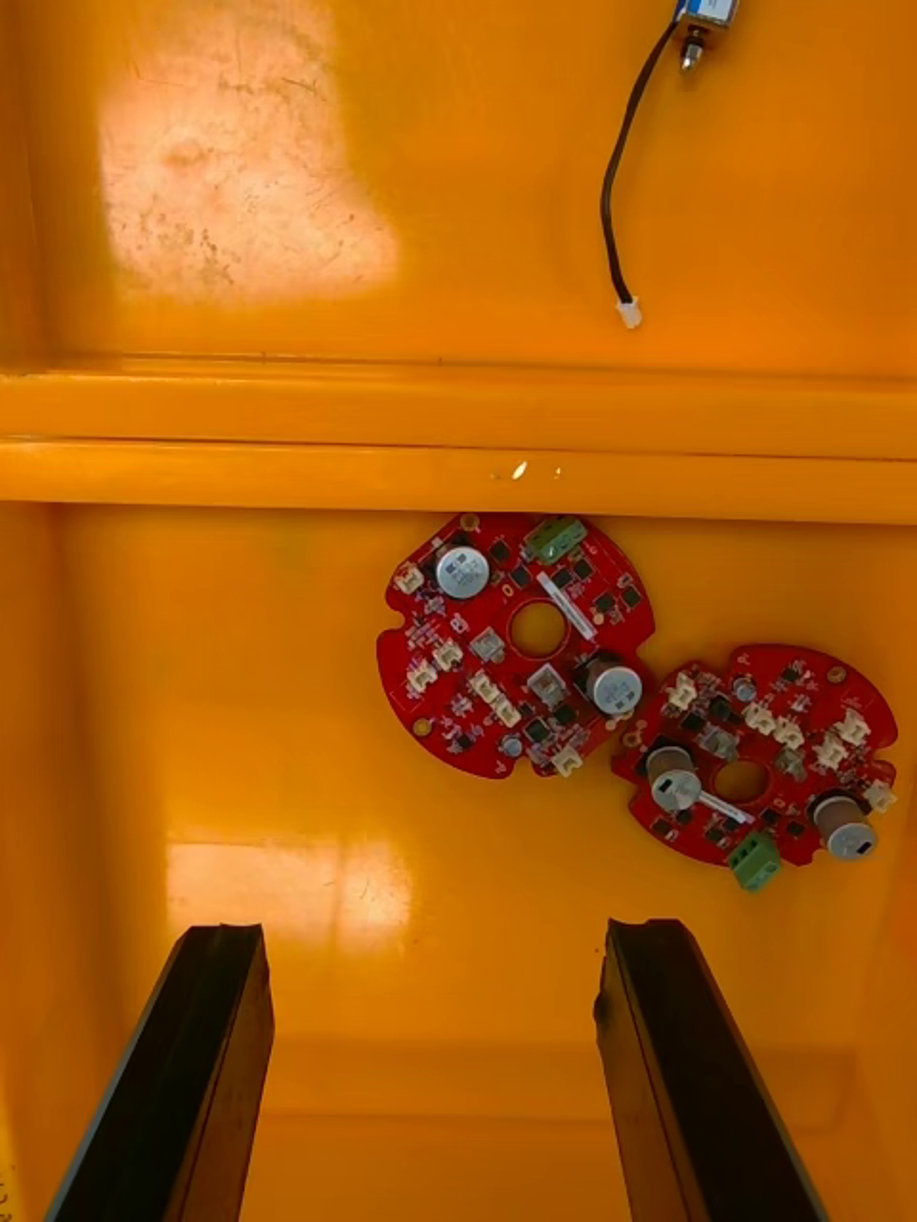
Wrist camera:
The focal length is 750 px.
If this photo were rotated a quarter turn anticlockwise, which part would the green block at (755,860) end up in, top or bottom? -> top
Measured horizontally, which side edge of the photo is a shorter distance from the green block at (755,860): right or left? -> right
